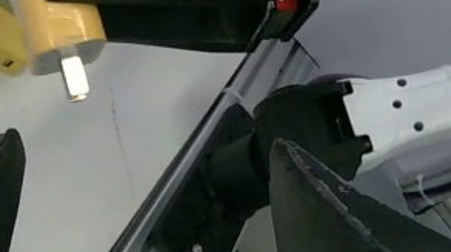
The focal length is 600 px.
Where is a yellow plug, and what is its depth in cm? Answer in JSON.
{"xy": [66, 37], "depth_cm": 20.3}
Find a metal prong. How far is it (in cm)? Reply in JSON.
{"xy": [73, 71], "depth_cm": 21.2}
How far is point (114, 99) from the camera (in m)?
0.525
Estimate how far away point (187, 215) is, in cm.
49.8
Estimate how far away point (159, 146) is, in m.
0.534
